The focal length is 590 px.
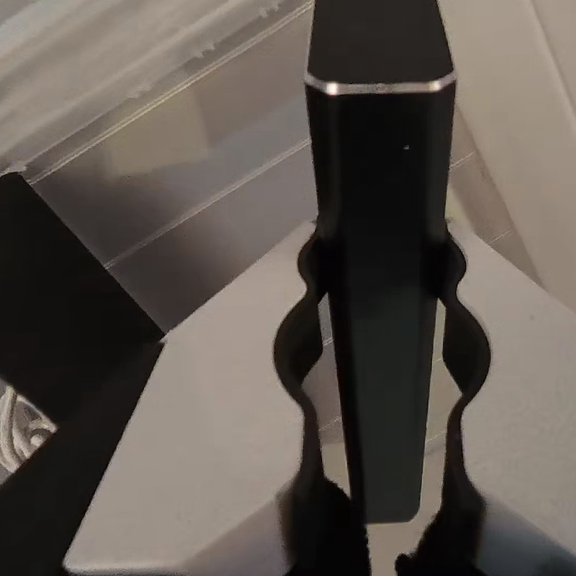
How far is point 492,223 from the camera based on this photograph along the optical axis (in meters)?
0.211

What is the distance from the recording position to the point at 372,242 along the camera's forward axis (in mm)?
109

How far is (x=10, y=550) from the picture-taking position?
0.233 feet

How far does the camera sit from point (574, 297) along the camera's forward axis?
8.58 inches

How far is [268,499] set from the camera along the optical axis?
7.1 cm
